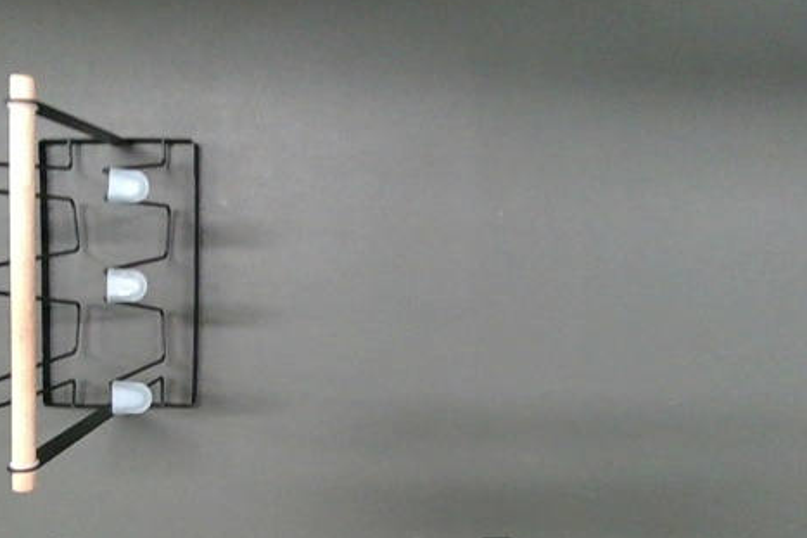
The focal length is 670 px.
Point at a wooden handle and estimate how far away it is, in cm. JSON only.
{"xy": [21, 85], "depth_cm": 38.4}
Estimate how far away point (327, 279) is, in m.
0.569
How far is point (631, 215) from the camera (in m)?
0.556
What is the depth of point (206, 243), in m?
0.569
